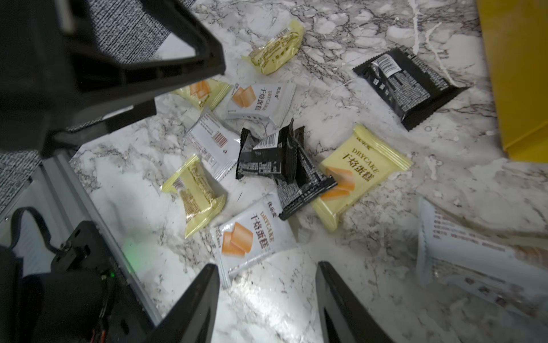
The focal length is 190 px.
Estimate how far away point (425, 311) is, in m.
0.14
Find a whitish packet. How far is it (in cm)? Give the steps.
Position in the image: (255, 235)
Endpoints: (217, 259), (282, 220)
Size in pixels = sqrt((282 - 217)^2 + (259 - 220)^2) = 76 px
Physical size ≈ 7.2 cm
Distance = focal length * physical size / size in pixels = 190 * 7.2 / 76 = 18.0 cm
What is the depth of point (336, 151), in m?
0.18
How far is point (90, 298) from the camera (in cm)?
18.9
